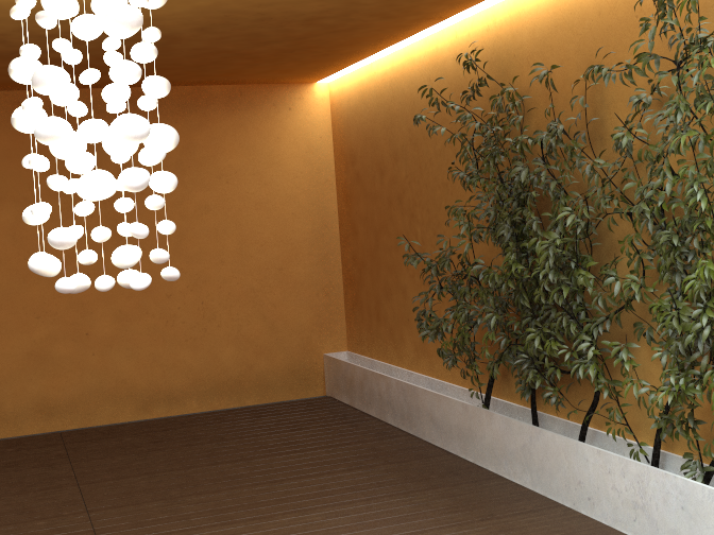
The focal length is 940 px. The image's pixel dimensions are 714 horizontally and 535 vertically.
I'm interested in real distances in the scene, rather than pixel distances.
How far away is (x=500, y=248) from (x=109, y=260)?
3735mm

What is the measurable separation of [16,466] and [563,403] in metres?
4.01

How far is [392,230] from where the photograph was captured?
7907mm

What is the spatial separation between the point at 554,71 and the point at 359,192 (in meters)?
3.21

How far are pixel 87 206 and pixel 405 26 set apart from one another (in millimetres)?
3508

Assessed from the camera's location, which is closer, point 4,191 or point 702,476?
point 702,476

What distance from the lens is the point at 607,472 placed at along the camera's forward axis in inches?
197

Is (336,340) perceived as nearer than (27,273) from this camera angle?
No

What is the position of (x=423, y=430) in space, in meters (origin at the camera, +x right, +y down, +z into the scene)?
(0.49, 1.21, 7.08)

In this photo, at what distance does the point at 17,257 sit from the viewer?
7998 millimetres

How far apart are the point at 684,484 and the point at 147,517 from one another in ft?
9.81

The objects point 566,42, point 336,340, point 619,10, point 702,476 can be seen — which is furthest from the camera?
point 336,340

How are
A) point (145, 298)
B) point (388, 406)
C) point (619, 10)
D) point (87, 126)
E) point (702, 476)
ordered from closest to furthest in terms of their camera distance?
1. point (87, 126)
2. point (702, 476)
3. point (619, 10)
4. point (388, 406)
5. point (145, 298)

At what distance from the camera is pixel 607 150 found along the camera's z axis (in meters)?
5.16

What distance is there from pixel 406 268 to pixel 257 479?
228cm

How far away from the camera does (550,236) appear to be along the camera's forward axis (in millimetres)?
5002

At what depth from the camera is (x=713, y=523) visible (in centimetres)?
432

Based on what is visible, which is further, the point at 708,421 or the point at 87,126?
the point at 708,421

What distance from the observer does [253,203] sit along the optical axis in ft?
28.8

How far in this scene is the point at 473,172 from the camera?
620 cm

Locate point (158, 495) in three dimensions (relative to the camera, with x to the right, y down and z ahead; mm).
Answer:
(-1269, 1458, 6013)

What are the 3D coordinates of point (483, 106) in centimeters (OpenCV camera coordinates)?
(84, -108, 633)

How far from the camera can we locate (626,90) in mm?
4965
